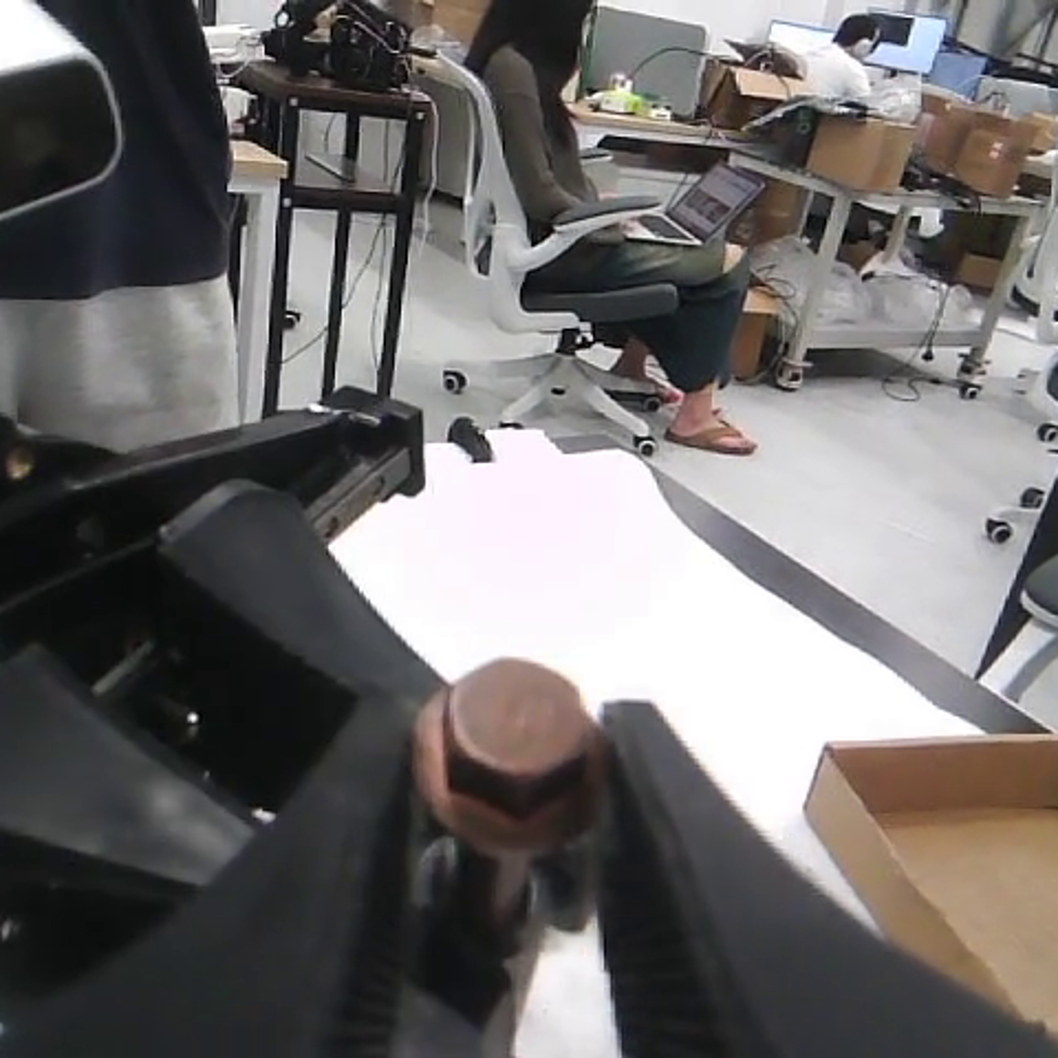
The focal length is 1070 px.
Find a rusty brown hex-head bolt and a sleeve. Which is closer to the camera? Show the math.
Rusty brown hex-head bolt: at (505, 739), depth: about 10.0 cm
Sleeve: at (512, 82), depth: about 254.8 cm
Compare the depths: 10.0 < 254.8
Closer to the camera: rusty brown hex-head bolt
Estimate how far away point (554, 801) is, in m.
0.10
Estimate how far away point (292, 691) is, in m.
0.15
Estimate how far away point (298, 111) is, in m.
1.98
